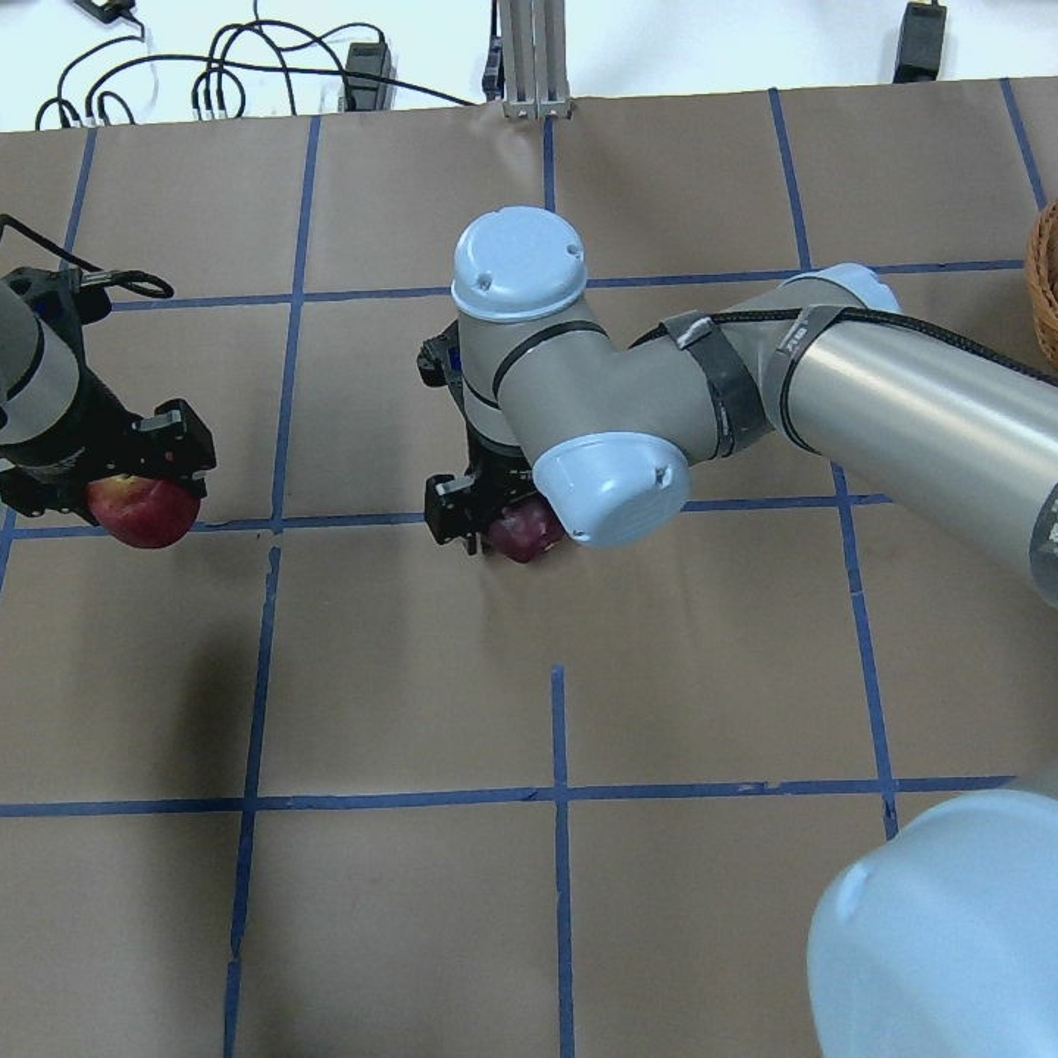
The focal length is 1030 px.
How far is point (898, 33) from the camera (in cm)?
119.7
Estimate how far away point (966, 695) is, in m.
0.799
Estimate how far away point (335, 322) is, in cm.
98.3
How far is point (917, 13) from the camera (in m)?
1.199
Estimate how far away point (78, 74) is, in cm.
122.9
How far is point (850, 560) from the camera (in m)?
0.855
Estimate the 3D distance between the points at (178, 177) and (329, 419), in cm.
34.9
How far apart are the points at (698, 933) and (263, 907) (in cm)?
32.1
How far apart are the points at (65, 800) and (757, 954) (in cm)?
53.8
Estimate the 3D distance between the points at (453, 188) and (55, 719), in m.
0.620
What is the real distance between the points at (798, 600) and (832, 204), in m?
0.414
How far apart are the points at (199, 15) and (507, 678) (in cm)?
97.3
